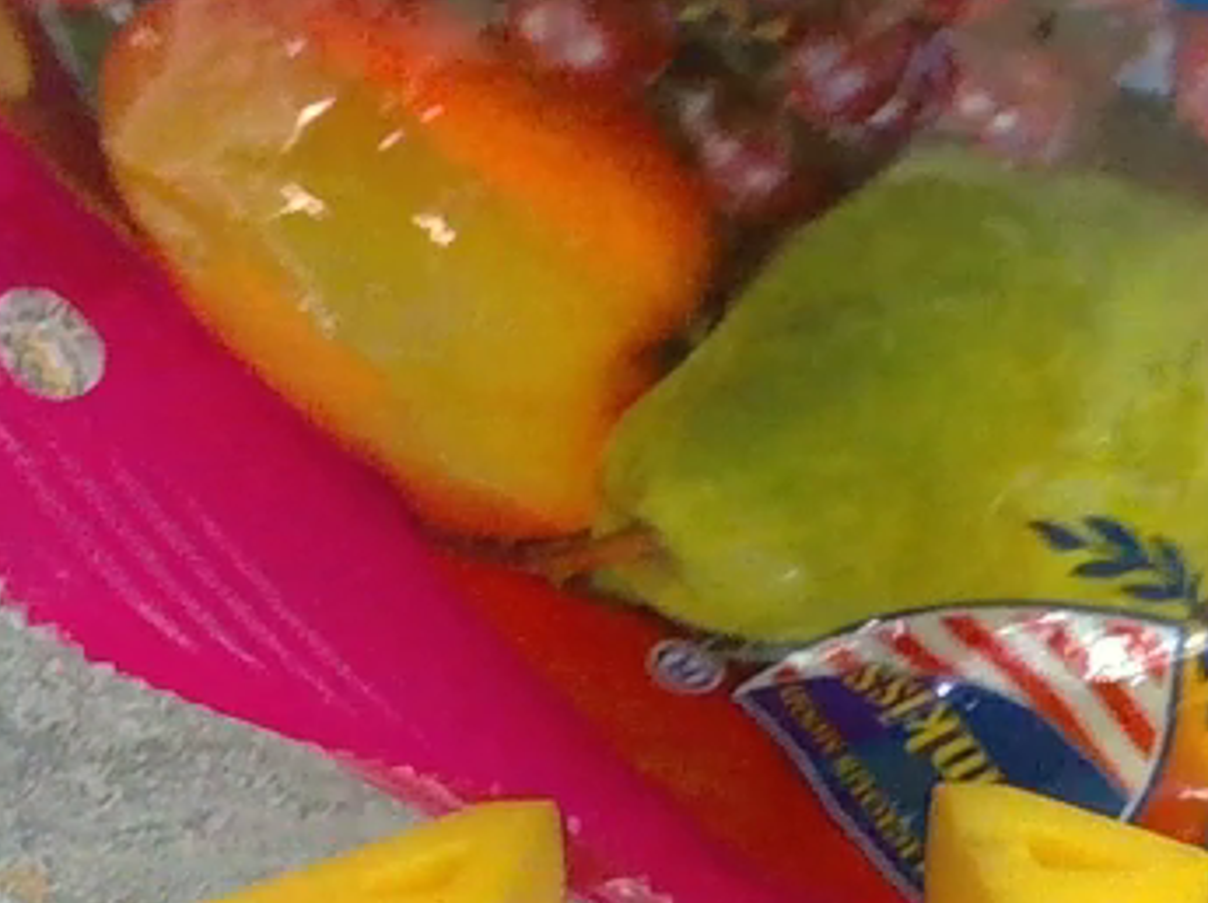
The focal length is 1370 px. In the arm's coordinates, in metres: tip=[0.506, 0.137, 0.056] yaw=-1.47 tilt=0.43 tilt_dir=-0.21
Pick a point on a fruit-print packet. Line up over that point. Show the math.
Fruit-print packet: at (723, 173)
Where the gripper would land: (743, 844)
Gap right in the picture ≈ -0.004 m
Gap up in the picture ≈ 0.045 m
Picture right, in the arm's axes = (cos(yaw), sin(yaw)) = (cos(-1.47), sin(-1.47)) = (0.101, -0.995)
Picture up, in the arm's axes = (-sin(yaw), cos(yaw)) = (0.995, 0.101)
Move = gap right * picture right + gap up * picture up = -0.004 * (0.101, -0.995) + 0.045 * (0.995, 0.101) = (0.044, 0.009) m
Target = tip + move = (0.506, 0.137) + (0.044, 0.009) = (0.550, 0.146) m
Length of the move = sqrt(0.044^2 + 0.009^2) = 0.045 m
Lined up to begin with (within 0.02 m)? 0.045 >= 0.02, so no
